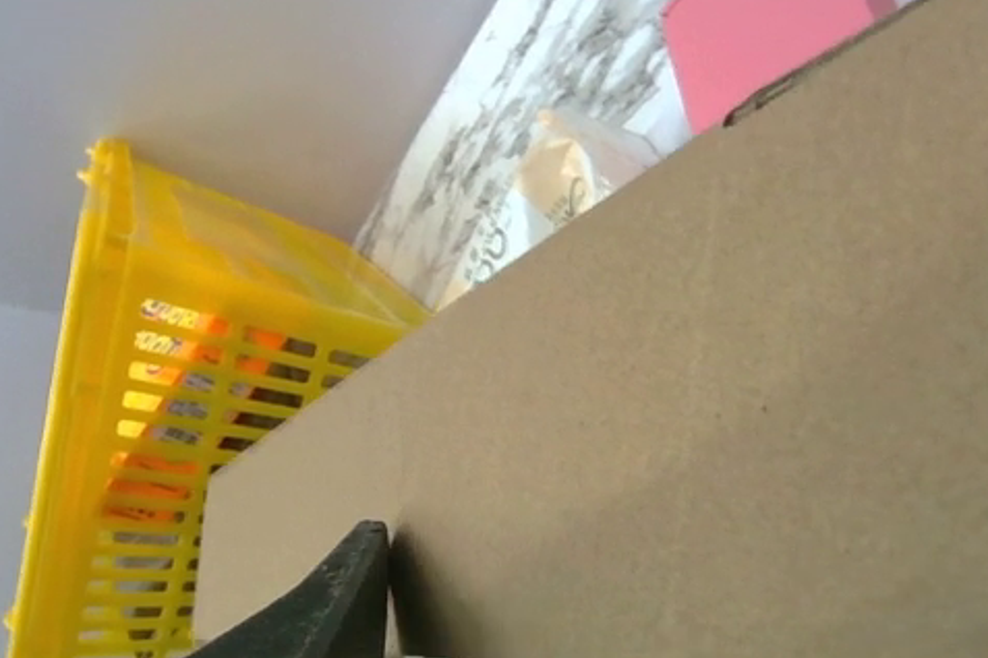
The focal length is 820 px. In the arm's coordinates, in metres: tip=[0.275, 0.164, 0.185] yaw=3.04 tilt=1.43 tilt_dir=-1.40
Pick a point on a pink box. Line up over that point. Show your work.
Pink box: pixel (767, 3)
Where the gripper would land: (457, 544)
Offset right in the picture: about -0.013 m (as if seen from straight overhead; perspective puts the point's pixel right of the landing spot)
Offset up in the picture: about 0.232 m
Picture right, in the arm's axes = (cos(yaw), sin(yaw)) = (cos(3.04), sin(3.04)) = (-0.995, 0.101)
Picture up, in the arm's axes = (-sin(yaw), cos(yaw)) = (-0.101, -0.995)
Move = offset right * picture right + offset up * picture up = -0.013 * (-0.995, 0.101) + 0.232 * (-0.101, -0.995) = (-0.010, -0.232) m
Goal = tip + move = (0.275, 0.164) + (-0.010, -0.232) = (0.265, -0.068) m
Distance to move = sqrt((-0.010)^2 + (-0.232)^2) = 0.232 m
Already lined up (within 0.02 m)? 0.232 >= 0.02, so no
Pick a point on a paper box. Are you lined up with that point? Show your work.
Paper box: pixel (823, 431)
Where the gripper would land: (457, 544)
Offset right in the picture: about 0.080 m
Offset up in the picture: about -0.008 m (as if seen from straight overhead; perspective puts the point's pixel above the landing spot)
Picture right, in the arm's axes = (cos(yaw), sin(yaw)) = (cos(3.04), sin(3.04)) = (-0.995, 0.101)
Picture up, in the arm's axes = (-sin(yaw), cos(yaw)) = (-0.101, -0.995)
Move = offset right * picture right + offset up * picture up = 0.080 * (-0.995, 0.101) + (-0.008) * (-0.101, -0.995) = (-0.079, 0.016) m
Goal = tip + move = (0.275, 0.164) + (-0.079, 0.016) = (0.196, 0.180) m
Distance to move = sqrt((-0.079)^2 + 0.016^2) = 0.081 m
Lined up (within 0.02 m)? 0.081 >= 0.02, so no
